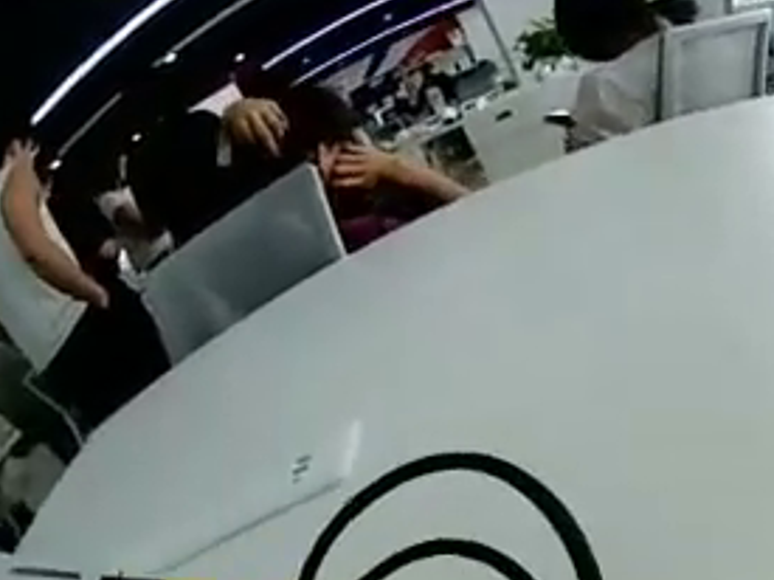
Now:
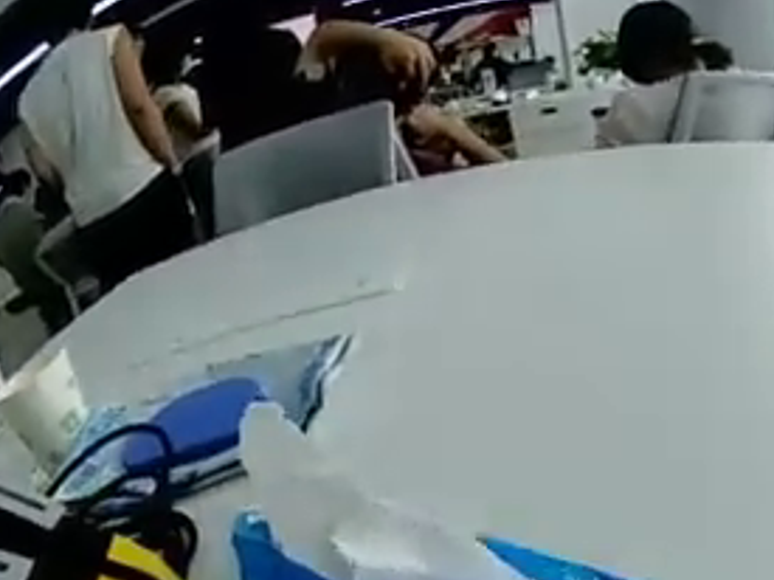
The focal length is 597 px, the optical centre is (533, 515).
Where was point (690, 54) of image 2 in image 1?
[649, 14]
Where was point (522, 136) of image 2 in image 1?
[483, 149]
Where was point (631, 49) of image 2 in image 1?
[578, 27]
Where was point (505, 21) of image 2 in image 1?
[435, 36]
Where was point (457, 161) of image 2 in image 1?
[419, 202]
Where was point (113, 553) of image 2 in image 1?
moved
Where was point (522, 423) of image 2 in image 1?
out of view
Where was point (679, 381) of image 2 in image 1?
out of view
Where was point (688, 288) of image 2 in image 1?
out of view
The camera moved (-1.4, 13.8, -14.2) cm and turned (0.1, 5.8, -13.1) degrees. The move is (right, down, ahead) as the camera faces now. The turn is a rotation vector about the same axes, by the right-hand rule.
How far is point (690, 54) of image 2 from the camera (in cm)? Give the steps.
Same point in image 1: (649, 14)
Lens distortion: too large to triangulate
Depth by eye ≈ 108.2 cm
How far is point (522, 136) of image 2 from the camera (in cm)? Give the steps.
Same point in image 1: (483, 149)
Lens distortion: too large to triangulate
Depth by eye ≈ 250.6 cm
